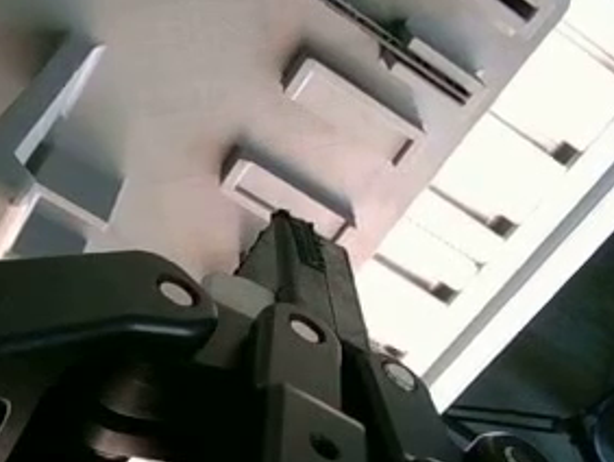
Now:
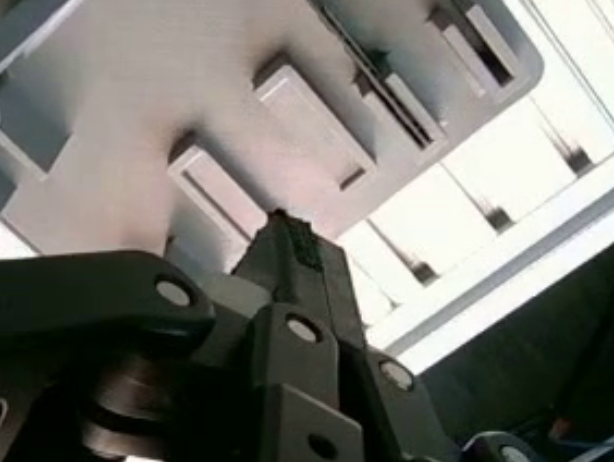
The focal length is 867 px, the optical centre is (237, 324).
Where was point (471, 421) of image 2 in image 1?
out of view
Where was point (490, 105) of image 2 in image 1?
[522, 43]
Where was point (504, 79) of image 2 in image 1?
[528, 13]
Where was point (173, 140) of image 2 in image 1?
[220, 159]
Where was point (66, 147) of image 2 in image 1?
[121, 191]
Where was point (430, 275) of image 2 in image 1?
[509, 227]
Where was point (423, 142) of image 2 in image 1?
[462, 98]
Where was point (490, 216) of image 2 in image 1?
[556, 152]
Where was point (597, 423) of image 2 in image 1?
out of view
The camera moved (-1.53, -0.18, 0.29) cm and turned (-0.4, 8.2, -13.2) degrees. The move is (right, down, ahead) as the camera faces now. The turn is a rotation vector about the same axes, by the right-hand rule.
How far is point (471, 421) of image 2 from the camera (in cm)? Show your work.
Match in image 1: out of view, so can't triangulate
Depth by eye ≈ 140.1 cm
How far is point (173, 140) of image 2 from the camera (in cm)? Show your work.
Match in image 1: (220, 159)
Lens distortion: small
With the camera's turn undone = (220, 159) rotated by (0.4, -8.2, 13.2) degrees = (135, 137)
Disparity in x = 135 − 173 = -38 px
Pixels from centre = 135 − 237 = -102 px
Depth = (focal length × move right − pixels from centre × move ahead) ÷ disparity = (867 × (-1.53) − (-102) × 0.29) ÷ (-38) = (-1326.51 − (-29.58)) ÷ (-38) = -1296.93 ÷ (-38) = 34.1 cm
